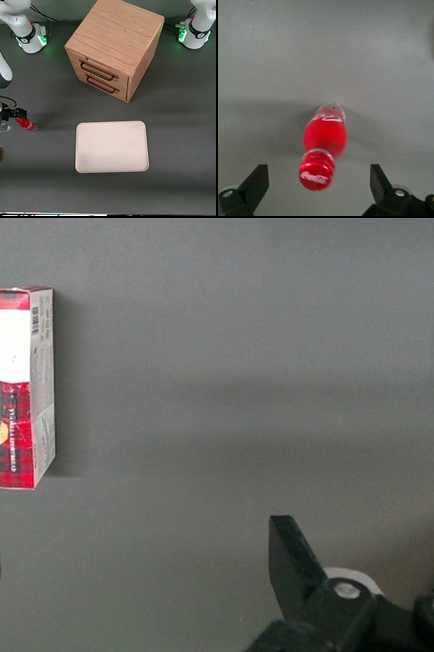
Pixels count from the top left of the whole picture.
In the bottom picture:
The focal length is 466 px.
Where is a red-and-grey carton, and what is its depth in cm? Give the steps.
Pixel: (21, 385)
Edge pixels: (21, 289), (24, 489)
Size in the image = √((24 − 21)² + (489 − 289)²) = 200 px
Physical size ≈ 19.8 cm
Depth = focal length × physical size / size in the image = 466 × 19.8 / 200 = 46.1 cm
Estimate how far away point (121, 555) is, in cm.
58.2
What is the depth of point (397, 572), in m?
0.596
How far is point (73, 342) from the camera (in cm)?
53.3
